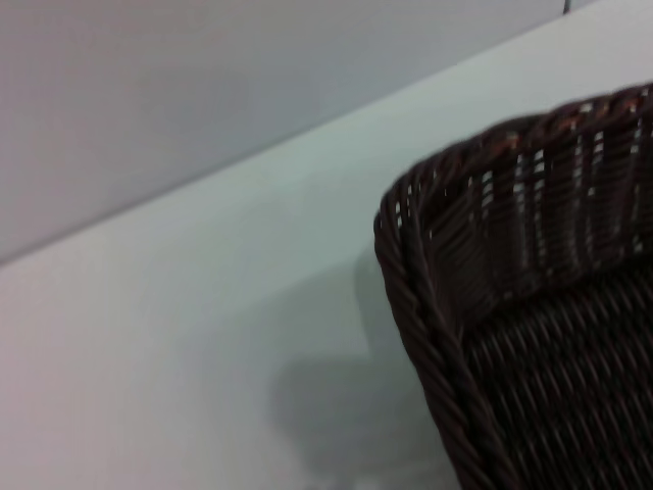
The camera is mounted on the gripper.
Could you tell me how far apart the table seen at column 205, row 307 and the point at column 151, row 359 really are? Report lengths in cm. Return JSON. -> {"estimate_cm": 4.4}
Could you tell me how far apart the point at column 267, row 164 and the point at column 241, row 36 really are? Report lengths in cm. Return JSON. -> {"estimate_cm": 10.7}
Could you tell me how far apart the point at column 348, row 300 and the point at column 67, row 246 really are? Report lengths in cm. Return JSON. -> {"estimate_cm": 20.1}
